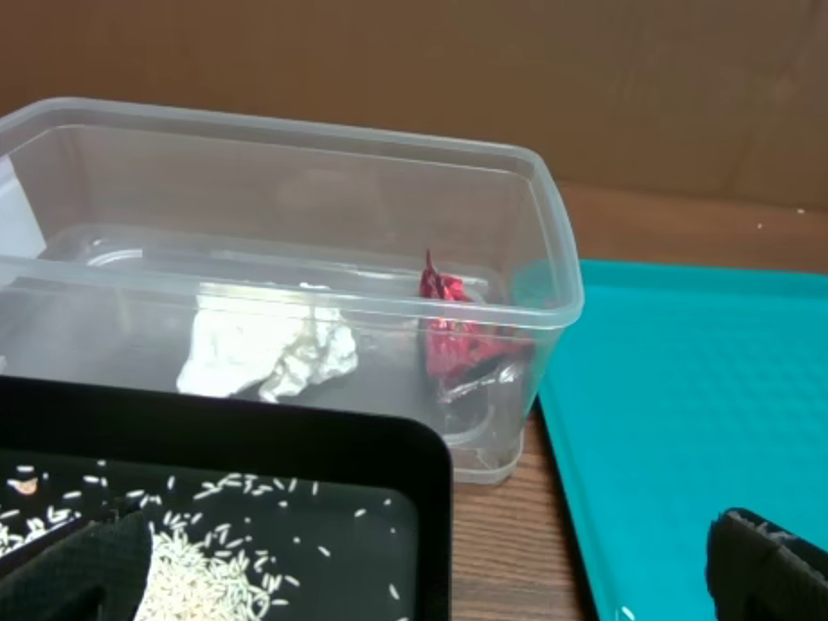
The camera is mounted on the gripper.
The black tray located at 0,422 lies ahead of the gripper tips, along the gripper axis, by six inches.
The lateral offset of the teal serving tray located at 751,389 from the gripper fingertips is eight inches right.
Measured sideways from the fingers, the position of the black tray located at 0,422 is eight inches left.
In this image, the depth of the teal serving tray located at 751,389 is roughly fifteen inches.
